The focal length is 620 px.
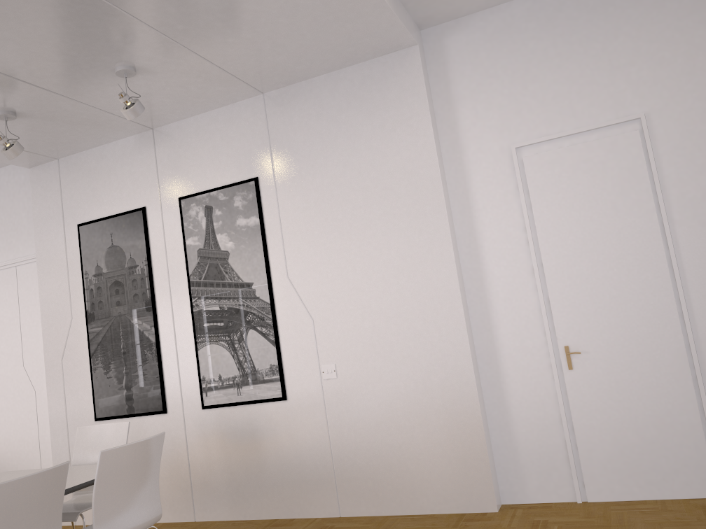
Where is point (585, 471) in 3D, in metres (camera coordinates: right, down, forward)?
(1.53, 1.36, 4.10)

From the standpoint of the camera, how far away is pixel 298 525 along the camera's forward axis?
4547 mm

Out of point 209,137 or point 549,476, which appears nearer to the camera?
point 549,476

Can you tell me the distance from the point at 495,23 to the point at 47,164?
4.26 metres

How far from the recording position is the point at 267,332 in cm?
487

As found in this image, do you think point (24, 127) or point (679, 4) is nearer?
point (679, 4)

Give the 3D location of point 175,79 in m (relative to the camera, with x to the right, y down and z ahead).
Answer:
(-1.30, -1.36, 4.52)

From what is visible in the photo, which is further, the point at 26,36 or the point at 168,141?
the point at 168,141

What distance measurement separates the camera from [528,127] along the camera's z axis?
14.3 ft

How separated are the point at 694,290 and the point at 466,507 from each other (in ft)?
6.75

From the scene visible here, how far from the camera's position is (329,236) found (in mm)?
4726

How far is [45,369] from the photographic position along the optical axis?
5755 millimetres

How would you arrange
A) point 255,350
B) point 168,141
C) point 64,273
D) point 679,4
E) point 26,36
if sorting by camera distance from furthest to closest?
point 64,273 > point 168,141 > point 255,350 > point 679,4 > point 26,36

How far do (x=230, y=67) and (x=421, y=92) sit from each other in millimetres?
1399

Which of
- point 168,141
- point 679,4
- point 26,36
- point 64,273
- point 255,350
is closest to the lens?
point 26,36

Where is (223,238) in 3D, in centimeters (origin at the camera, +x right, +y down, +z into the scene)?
(-106, -21, 507)

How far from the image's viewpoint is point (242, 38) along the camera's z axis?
13.3 ft

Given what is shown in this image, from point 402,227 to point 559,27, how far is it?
1.78 metres

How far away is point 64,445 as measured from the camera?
5618 mm

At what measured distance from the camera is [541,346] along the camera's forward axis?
4.27m

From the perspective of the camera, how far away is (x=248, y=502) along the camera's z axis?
4.88 m

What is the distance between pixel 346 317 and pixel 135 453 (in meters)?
1.89

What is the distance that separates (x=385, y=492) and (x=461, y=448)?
66cm
